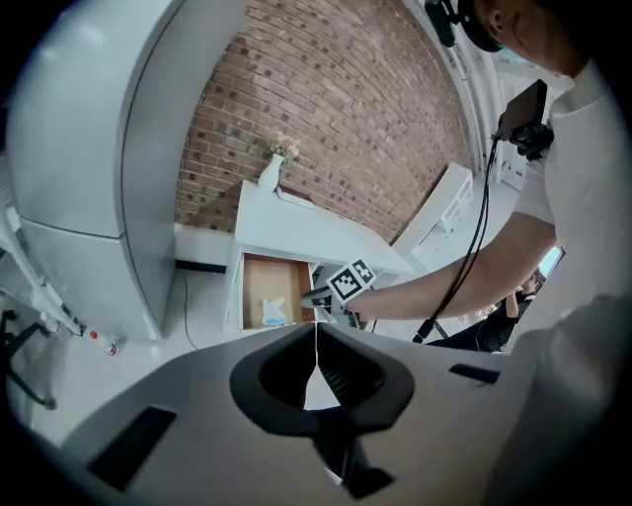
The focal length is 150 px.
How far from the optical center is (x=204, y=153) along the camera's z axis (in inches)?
24.59

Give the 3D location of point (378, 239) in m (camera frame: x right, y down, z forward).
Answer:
(0.576, -0.110, 1.342)

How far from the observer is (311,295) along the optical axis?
14.84 inches

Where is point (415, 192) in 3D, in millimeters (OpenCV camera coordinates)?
(1146, -694, 1500)

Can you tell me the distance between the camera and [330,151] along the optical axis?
0.905 metres

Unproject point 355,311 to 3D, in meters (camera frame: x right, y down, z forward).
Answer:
(0.084, 0.136, 0.315)

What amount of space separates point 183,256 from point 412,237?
7.763 feet

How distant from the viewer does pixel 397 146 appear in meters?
1.045

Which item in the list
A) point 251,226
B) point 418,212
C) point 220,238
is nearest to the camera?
point 251,226

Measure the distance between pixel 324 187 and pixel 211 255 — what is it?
3.309 feet

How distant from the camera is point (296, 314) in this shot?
25.34 inches

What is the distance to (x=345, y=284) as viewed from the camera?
0.307 m

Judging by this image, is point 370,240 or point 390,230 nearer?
point 370,240

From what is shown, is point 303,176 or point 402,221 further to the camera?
point 402,221

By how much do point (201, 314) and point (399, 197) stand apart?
2053mm

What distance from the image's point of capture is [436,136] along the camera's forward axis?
1.087m

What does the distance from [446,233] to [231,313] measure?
9.487ft

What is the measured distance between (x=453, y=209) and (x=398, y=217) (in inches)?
30.97

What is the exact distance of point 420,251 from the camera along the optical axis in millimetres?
2170

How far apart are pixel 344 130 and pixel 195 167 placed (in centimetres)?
95.9

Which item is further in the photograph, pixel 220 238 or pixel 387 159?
pixel 387 159

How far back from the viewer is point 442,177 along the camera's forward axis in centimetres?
141.8

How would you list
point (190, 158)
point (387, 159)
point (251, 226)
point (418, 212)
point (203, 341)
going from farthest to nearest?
point (418, 212) → point (387, 159) → point (203, 341) → point (190, 158) → point (251, 226)
